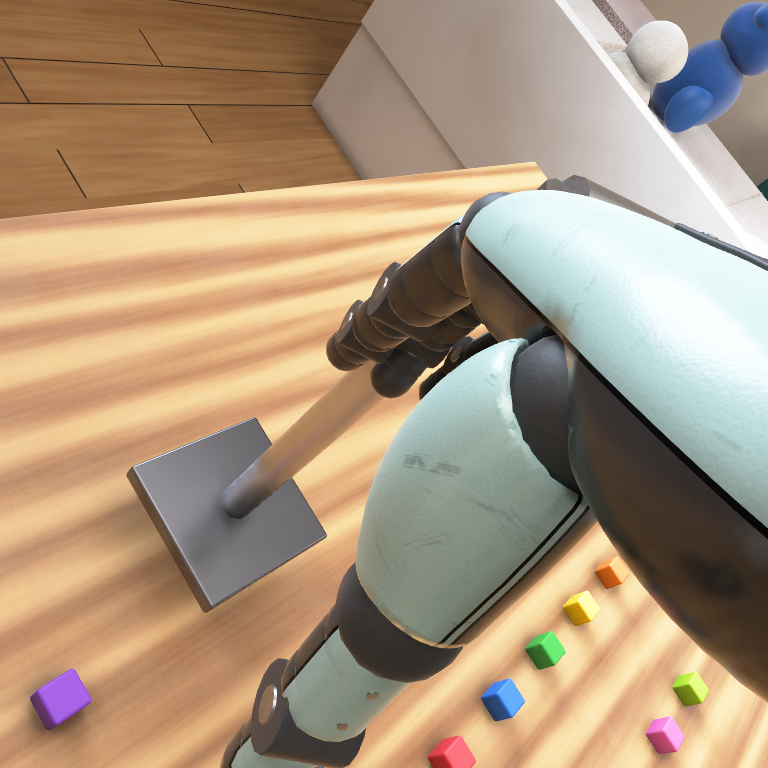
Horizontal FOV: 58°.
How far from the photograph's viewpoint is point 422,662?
0.108m

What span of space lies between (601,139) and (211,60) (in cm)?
110.1

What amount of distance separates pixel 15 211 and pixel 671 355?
152.7 centimetres

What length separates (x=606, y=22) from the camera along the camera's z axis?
203.2 cm

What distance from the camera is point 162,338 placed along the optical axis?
508 millimetres

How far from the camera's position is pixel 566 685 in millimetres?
561

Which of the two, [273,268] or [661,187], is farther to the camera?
[661,187]

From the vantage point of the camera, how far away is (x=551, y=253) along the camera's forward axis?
3.95 inches

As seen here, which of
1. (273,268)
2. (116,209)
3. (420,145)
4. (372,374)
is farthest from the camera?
(420,145)

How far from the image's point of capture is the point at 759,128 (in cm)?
314.0

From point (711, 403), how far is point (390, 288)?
0.113 metres

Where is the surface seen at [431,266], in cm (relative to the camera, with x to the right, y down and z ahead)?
(1.0, -2.6, 15.4)

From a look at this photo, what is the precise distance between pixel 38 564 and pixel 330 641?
33.2 centimetres

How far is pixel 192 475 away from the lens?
40.4 cm

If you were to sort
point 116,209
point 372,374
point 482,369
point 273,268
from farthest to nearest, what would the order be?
point 273,268 → point 116,209 → point 372,374 → point 482,369

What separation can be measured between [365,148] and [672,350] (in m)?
2.086

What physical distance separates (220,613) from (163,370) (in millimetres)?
173

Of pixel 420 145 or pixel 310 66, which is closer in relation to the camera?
pixel 420 145

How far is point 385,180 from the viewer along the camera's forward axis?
0.777m

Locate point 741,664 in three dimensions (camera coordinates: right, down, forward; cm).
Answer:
(3.4, 2.7, 6.7)

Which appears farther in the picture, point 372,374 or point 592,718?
point 592,718

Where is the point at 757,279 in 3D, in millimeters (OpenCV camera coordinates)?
(42, -12, 79)

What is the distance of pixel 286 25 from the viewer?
2.275 meters
